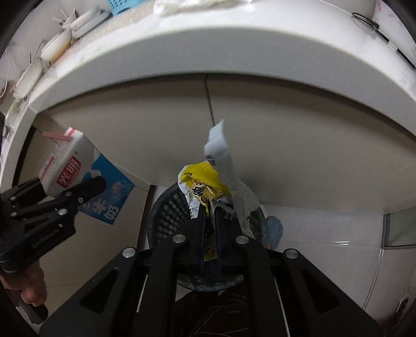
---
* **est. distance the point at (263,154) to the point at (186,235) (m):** 0.208
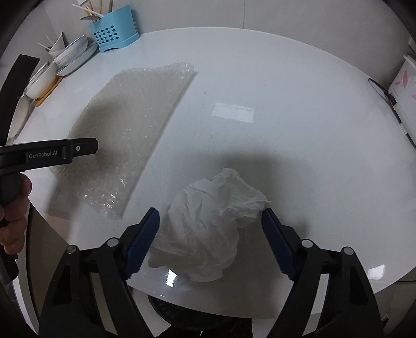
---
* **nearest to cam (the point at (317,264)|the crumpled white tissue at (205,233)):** point at (317,264)
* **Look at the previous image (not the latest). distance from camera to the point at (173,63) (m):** 0.098
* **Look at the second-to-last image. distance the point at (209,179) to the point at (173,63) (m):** 0.091
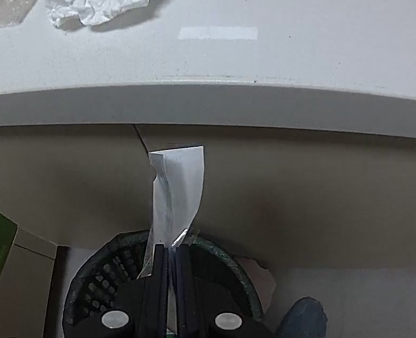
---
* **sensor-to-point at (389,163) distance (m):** 0.239
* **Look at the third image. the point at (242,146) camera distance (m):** 0.244
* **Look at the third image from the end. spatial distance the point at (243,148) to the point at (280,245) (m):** 0.702
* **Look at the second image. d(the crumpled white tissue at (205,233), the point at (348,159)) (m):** 0.185
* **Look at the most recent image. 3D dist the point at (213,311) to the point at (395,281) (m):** 0.989
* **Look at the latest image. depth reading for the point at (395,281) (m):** 0.838
